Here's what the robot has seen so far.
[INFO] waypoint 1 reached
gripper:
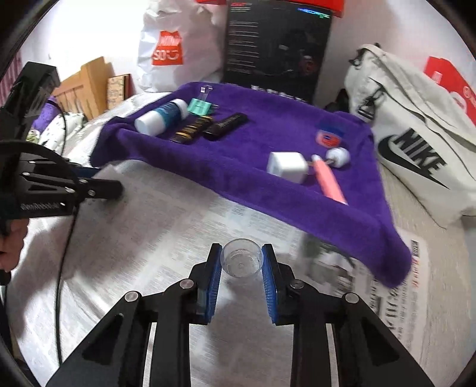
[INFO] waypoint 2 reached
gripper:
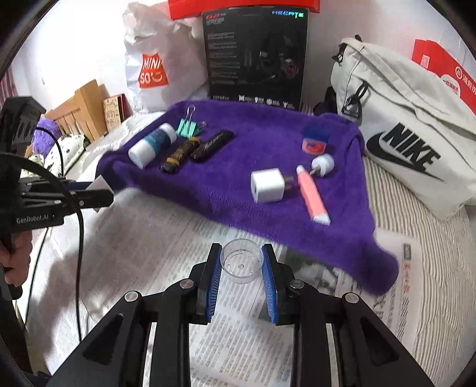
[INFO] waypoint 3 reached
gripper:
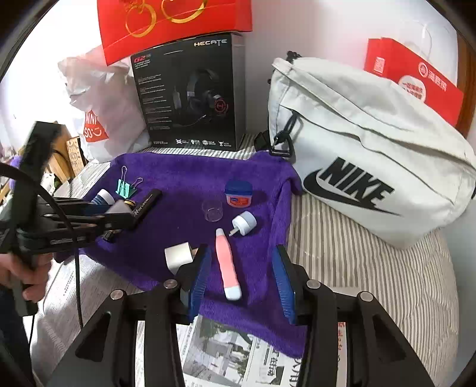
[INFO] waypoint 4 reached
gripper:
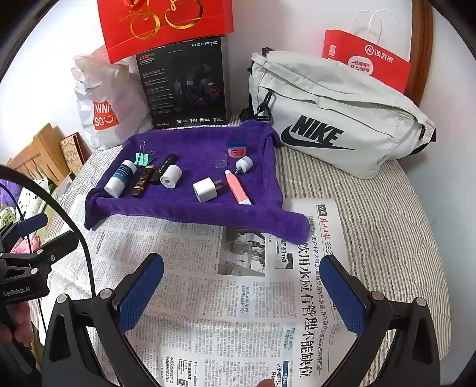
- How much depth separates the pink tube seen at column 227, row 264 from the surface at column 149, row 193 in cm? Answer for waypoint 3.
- around 7.8 centimetres
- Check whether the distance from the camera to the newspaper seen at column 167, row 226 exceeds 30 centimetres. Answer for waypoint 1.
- no
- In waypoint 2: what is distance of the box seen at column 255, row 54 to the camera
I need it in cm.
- around 26.8 centimetres
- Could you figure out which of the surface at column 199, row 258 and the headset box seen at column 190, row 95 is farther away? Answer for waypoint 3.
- the headset box seen at column 190, row 95
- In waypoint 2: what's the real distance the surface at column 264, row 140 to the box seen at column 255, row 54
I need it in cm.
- around 19.4 centimetres
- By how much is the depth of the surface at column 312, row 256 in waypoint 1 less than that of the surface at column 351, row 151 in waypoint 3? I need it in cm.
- 4.0 centimetres
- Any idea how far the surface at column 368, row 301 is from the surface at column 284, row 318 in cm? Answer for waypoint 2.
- around 12.4 centimetres
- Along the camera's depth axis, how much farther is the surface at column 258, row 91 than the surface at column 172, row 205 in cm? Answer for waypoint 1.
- around 11.3 centimetres
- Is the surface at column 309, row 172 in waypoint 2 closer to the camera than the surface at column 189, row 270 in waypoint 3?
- no
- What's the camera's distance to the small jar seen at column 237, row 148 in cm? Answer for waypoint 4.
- around 33.0 centimetres
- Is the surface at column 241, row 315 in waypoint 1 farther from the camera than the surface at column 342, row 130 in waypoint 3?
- no
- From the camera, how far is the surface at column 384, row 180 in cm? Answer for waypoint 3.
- around 16.1 centimetres
